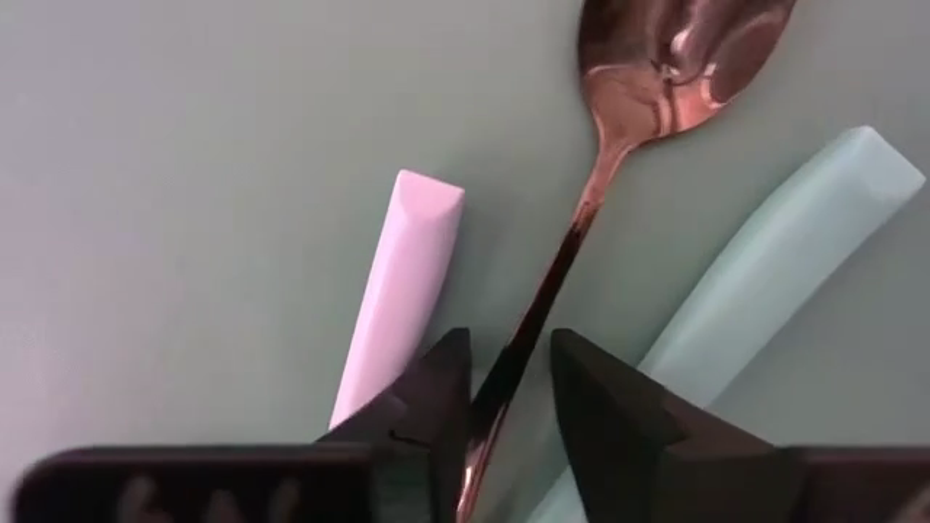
[request] Tell me the up/down offset of the turquoise handle seen at 769,249 relative to the end effector's line of sight in the wrist image. In cm, please.
[reply] up by 2.4 cm
[request] Give the end-effector-frame move to the white handle seen at 393,276, all three parts. In cm, please.
[reply] left by 2.5 cm, up by 2.2 cm, back by 1.1 cm
[request] The gripper should point straight at the dark spoon seen at 583,231. How far must it move in each in-plane direction in cm?
[reply] right by 1.5 cm, up by 2.7 cm
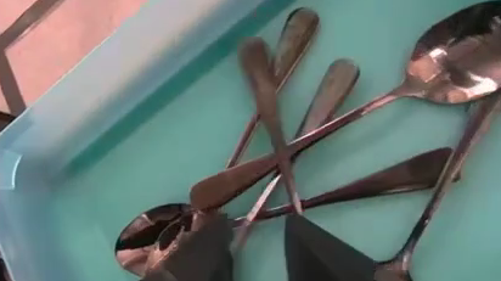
[request] Tell me the up/down offset of the dark spoons seen at 339,122 relative to the end effector's line of sight in the wrist image. In cm, please.
[reply] up by 0.7 cm
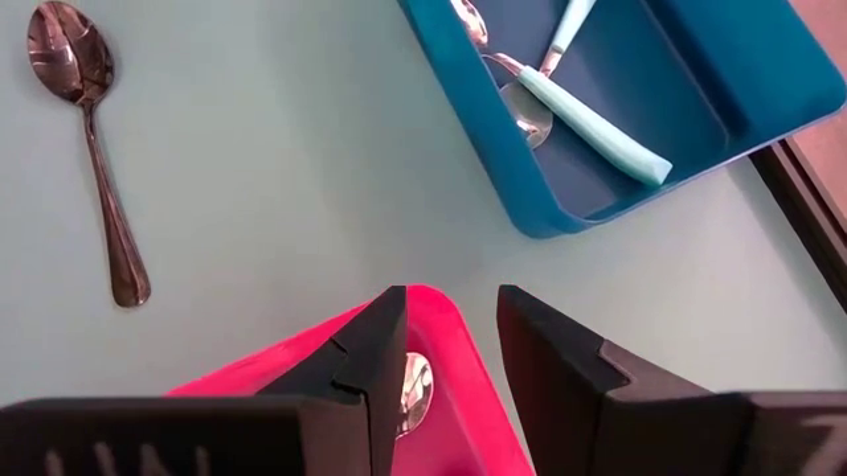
[request] Tell me the up/down offset of the blue bin seen at 741,119 relative to the end effector's line of sight in the wrist image. In cm, please.
[reply] up by 3.3 cm
